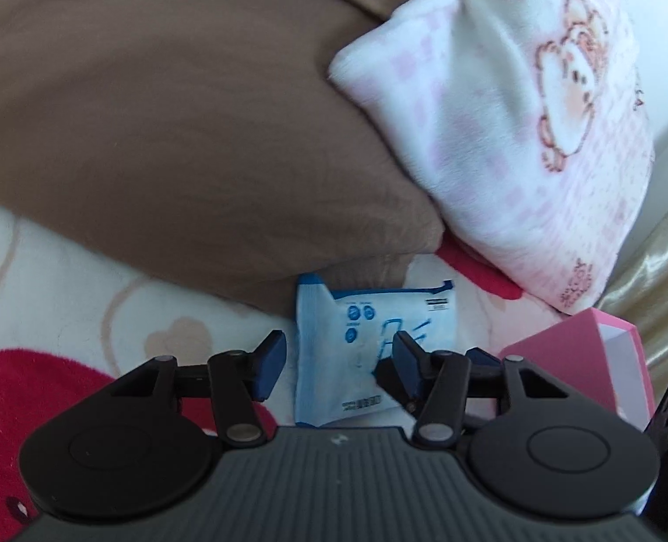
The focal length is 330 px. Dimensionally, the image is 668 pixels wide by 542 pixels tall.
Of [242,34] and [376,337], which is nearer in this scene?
[242,34]

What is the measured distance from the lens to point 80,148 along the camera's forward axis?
3.96 inches

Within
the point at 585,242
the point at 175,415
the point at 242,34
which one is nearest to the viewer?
the point at 175,415

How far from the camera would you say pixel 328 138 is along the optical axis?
0.137m

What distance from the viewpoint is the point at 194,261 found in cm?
14.4

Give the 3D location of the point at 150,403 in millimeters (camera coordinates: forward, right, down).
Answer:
(66, -45, 32)

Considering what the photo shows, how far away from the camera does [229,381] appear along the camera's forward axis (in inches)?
3.20

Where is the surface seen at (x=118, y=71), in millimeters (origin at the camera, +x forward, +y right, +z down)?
(92, -88, -80)

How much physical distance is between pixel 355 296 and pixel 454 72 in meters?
0.135

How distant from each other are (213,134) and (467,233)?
174 mm

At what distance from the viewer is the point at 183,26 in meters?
0.095

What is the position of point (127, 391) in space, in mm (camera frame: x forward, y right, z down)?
(73, -57, 34)

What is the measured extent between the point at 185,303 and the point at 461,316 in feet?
0.711

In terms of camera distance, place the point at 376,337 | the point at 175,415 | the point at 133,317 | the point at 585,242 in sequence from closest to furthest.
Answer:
the point at 175,415 < the point at 133,317 < the point at 376,337 < the point at 585,242

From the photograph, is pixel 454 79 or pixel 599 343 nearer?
pixel 454 79

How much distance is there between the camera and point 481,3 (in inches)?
5.03

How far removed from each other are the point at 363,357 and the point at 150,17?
192 millimetres

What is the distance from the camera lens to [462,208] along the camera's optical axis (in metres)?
0.181

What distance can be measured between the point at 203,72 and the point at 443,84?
0.119 metres

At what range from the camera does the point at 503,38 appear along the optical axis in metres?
0.128

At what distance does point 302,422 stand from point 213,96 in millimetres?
161

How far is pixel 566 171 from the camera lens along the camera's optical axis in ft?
0.593

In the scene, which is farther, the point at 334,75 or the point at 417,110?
the point at 417,110
